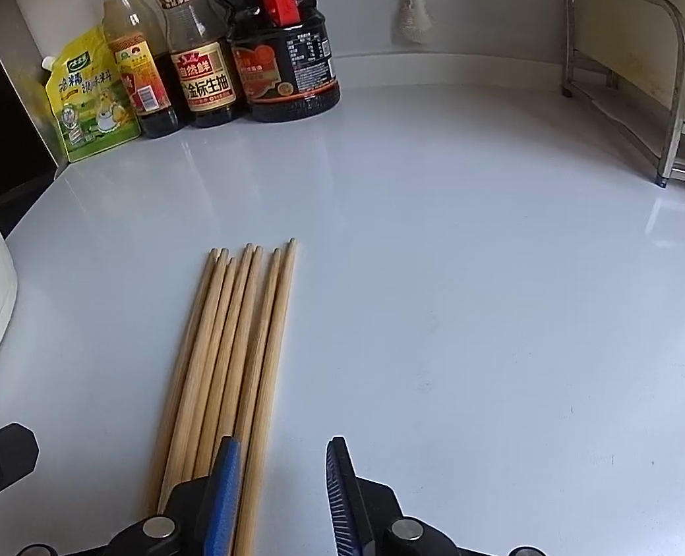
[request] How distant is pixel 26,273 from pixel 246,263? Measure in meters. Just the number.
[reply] 0.228
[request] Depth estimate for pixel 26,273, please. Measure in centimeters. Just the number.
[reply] 28.1
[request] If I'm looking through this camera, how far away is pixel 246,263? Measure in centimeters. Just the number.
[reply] 22.9
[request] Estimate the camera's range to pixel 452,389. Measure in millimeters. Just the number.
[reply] 162
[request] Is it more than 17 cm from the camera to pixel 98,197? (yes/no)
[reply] yes
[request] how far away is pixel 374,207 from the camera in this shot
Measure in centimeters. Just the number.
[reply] 26.1
